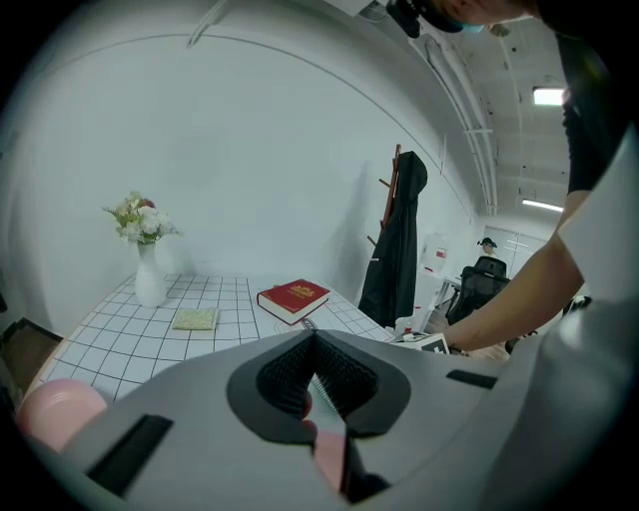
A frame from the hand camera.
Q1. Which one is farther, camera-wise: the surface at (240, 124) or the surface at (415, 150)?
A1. the surface at (415, 150)

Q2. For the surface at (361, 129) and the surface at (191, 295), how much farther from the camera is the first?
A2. about 37.7 centimeters

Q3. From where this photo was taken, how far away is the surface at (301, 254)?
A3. about 86.3 centimeters

